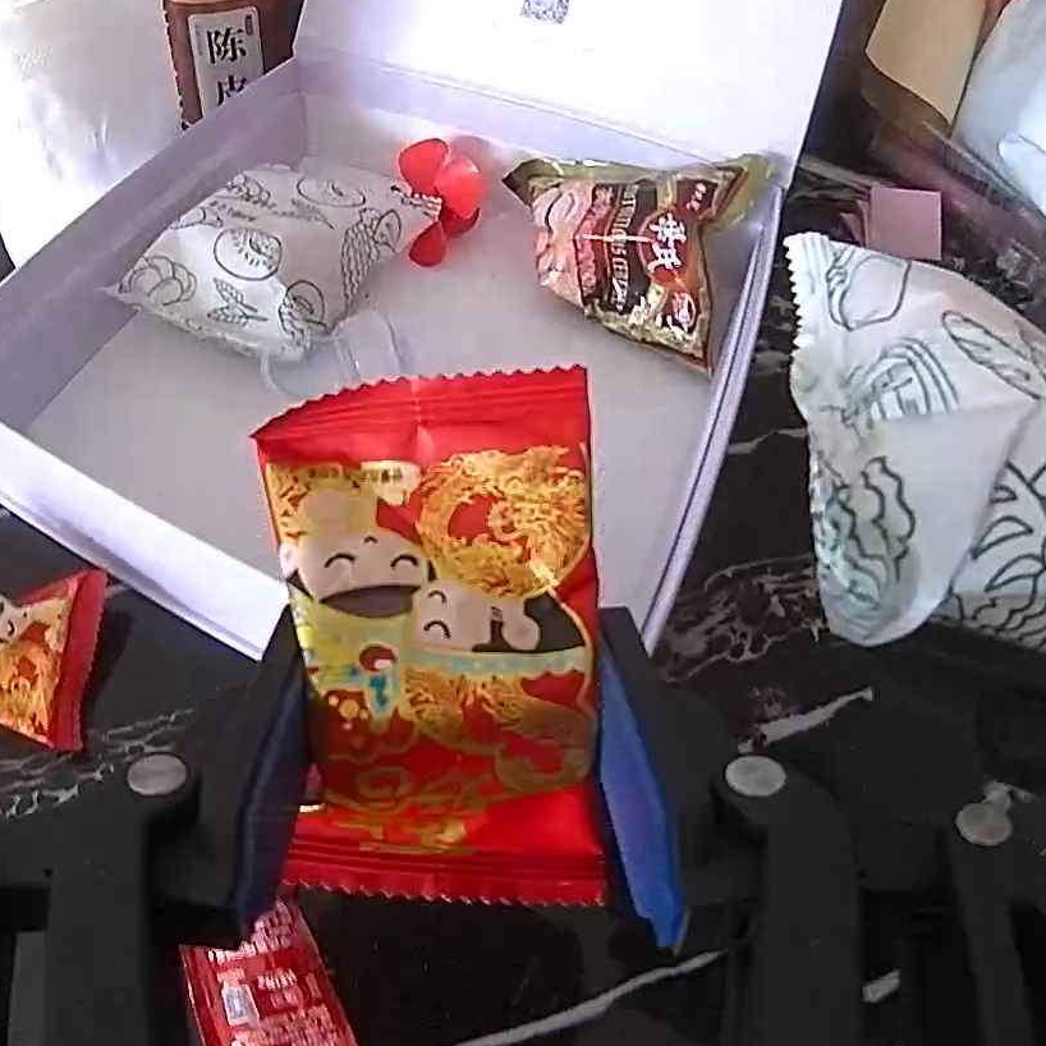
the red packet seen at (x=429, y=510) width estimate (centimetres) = 4
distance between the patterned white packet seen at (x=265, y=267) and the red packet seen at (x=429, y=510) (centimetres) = 16
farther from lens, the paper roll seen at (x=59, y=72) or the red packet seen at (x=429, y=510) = paper roll
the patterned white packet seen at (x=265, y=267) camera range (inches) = 10
